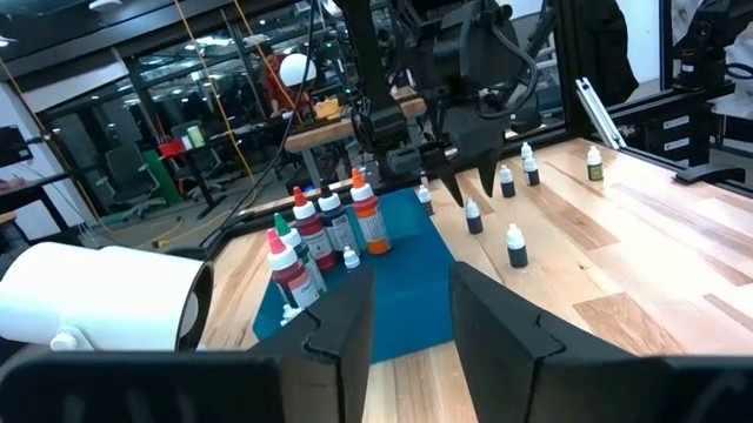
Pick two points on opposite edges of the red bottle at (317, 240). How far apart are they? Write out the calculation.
Actual span ≈ 11.0 cm
Endpoints: (294, 196), (332, 267)
Span in pixels = √((332 − 294)² + (267 − 196)²) = 81 px
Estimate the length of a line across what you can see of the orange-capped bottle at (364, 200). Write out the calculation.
Actual span ≈ 11.9 cm
Endpoints: (356, 170), (379, 253)
Span in pixels = √((379 − 356)² + (253 − 170)²) = 86 px
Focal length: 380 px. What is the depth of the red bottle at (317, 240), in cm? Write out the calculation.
Distance from the camera = focal length × actual span ÷ span in pixels = 380 × 11.0 ÷ 81 = 51.6 cm
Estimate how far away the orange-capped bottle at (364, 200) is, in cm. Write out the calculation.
Distance from the camera = focal length × actual span ÷ span in pixels = 380 × 11.9 ÷ 86 = 52.6 cm
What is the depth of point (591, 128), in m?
0.723
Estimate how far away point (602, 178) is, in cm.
54.7
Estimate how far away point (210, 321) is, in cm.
50.2
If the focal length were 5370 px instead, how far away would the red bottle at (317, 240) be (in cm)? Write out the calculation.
Distance from the camera = focal length × actual span ÷ span in pixels = 5370 × 11.0 ÷ 81 = 729.3 cm
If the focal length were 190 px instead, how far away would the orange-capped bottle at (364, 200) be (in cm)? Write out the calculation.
Distance from the camera = focal length × actual span ÷ span in pixels = 190 × 11.9 ÷ 86 = 26.3 cm
